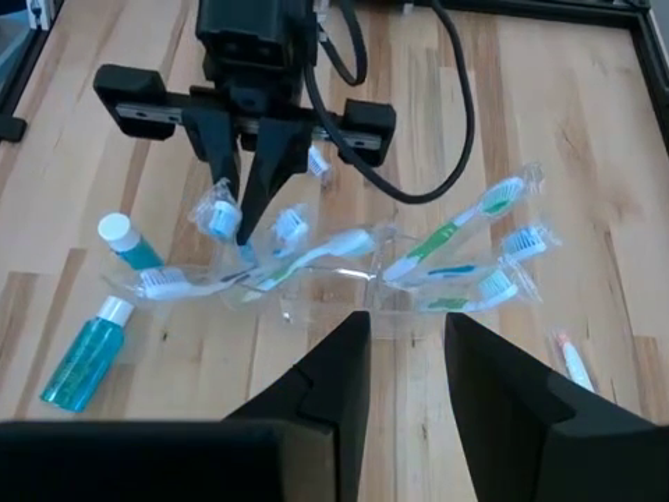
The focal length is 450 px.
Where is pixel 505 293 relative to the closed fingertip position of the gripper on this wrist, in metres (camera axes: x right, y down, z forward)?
(0.070, 0.003, 0.120)

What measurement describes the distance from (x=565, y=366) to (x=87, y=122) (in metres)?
0.524

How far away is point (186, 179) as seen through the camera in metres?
0.457

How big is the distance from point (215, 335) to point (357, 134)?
0.695ft

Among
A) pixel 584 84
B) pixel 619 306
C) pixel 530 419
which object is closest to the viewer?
pixel 530 419

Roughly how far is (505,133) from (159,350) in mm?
418

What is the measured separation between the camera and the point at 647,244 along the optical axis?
448 mm

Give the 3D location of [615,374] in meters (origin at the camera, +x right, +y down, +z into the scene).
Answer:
(0.255, 0.112, 0.391)

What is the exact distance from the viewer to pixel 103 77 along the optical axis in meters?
0.277

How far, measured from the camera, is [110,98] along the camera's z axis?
288mm

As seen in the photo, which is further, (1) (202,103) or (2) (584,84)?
(2) (584,84)

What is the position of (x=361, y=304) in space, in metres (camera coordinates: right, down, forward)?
(0.025, 0.048, 0.409)

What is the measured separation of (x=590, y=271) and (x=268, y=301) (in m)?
0.315

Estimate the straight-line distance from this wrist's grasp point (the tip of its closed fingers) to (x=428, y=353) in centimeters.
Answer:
30.1

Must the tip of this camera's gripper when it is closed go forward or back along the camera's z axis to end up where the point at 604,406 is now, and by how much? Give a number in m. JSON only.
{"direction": "back", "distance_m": 0.048}

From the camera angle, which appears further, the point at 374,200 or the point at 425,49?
the point at 425,49

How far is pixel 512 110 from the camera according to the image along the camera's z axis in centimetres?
51.5

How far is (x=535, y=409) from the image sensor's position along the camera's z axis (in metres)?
0.060

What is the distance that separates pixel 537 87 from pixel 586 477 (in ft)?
1.894

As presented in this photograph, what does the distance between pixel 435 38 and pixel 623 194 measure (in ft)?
0.957

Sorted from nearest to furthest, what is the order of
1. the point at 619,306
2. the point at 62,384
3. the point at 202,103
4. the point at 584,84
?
the point at 202,103, the point at 62,384, the point at 619,306, the point at 584,84

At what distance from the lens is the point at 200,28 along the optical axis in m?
0.242

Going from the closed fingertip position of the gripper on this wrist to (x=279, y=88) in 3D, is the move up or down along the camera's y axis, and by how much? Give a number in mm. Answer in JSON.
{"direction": "up", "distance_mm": 119}

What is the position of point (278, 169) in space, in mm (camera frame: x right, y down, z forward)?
(-34, -50, 281)

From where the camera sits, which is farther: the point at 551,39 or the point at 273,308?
the point at 551,39

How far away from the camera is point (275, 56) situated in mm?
256

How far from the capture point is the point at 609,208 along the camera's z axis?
0.465m
